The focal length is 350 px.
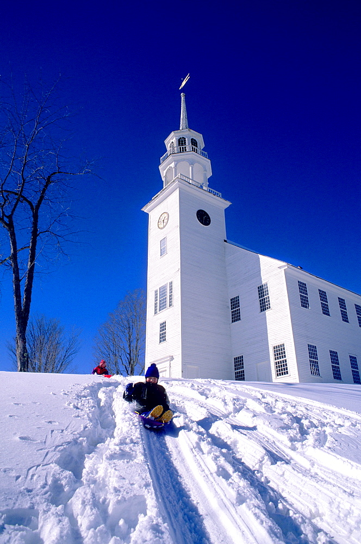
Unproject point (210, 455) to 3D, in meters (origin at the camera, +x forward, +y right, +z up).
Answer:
(4.72, 0.40, -2.44)

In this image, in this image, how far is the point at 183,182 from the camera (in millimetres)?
25156

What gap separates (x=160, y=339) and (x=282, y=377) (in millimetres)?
7766

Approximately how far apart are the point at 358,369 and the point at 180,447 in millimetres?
21199

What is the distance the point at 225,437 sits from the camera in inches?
215

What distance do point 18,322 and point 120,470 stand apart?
790cm

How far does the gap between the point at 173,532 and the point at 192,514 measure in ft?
1.21

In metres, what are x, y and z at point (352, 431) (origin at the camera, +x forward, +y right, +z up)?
(5.90, 2.86, -2.65)

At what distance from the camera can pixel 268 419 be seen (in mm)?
6273

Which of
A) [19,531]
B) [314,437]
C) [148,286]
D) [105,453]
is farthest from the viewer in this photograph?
[148,286]

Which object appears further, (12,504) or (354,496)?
(354,496)

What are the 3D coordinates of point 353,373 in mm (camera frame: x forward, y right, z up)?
(21938, 10716, -6295)

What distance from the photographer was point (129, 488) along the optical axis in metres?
3.68

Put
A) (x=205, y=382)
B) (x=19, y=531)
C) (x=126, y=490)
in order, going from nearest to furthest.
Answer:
(x=19, y=531) → (x=126, y=490) → (x=205, y=382)

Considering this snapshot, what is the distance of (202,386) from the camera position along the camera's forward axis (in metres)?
9.86

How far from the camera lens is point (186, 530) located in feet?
10.6

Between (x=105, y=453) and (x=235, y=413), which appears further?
(x=235, y=413)

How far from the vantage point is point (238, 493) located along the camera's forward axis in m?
3.79

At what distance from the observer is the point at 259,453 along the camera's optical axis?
487cm

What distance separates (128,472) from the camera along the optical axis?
4082mm

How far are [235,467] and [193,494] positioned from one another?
34.9 inches

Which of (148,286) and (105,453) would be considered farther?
(148,286)

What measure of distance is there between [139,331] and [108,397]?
24938 millimetres
